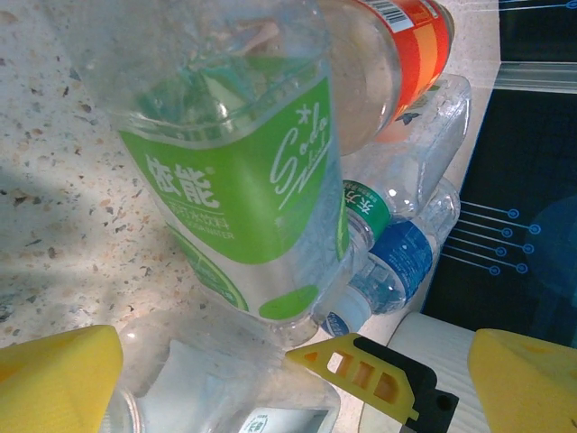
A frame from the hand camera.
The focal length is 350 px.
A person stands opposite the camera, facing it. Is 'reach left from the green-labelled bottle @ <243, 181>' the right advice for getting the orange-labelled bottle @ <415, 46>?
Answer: yes
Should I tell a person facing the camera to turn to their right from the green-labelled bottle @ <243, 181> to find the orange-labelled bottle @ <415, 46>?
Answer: no
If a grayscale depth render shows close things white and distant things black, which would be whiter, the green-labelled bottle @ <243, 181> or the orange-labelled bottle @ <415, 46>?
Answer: the green-labelled bottle
